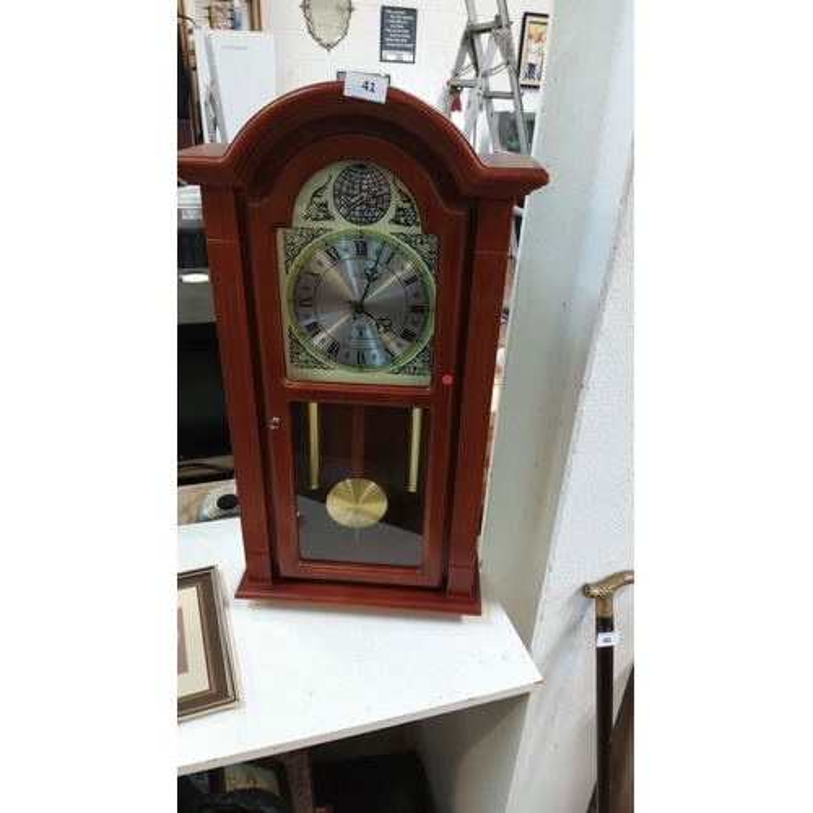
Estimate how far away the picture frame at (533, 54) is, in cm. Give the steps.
Edge pixels: (536, 12), (527, 88)
Real span ≈ 36.9 cm
Span in pixels = sqrt((536 - 527)^2 + (88 - 12)^2) = 77 px
Focal length ≈ 570 px
Depth = focal length * real span / span in pixels = 570 * 36.9 / 77 = 273.2 cm
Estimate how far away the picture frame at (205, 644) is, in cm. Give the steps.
Edge pixels: (209, 566), (208, 713)
Real span ≈ 18.7 cm
Span in pixels = sqrt((209 - 208)^2 + (713 - 566)^2) = 147 px
Depth = focal length * real span / span in pixels = 570 * 18.7 / 147 = 72.5 cm
